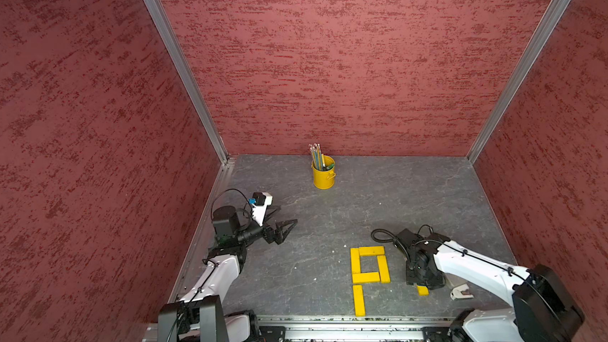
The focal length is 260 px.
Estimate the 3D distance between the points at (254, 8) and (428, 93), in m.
0.669
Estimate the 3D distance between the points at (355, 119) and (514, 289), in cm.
82.3
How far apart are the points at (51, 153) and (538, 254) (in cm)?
131.8
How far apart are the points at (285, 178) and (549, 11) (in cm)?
107.2
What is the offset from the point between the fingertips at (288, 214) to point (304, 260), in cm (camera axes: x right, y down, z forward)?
4.2, 17.4, 8.7
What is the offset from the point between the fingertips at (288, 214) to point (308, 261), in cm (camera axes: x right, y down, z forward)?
5.7, 17.9, 8.7
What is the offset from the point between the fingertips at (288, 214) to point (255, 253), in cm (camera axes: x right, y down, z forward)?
-13.3, 15.4, 9.7
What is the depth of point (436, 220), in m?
1.020
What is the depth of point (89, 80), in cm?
58.7
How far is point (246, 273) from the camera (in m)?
0.885
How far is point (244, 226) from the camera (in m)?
0.736
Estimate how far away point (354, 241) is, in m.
0.964
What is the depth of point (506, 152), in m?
1.029
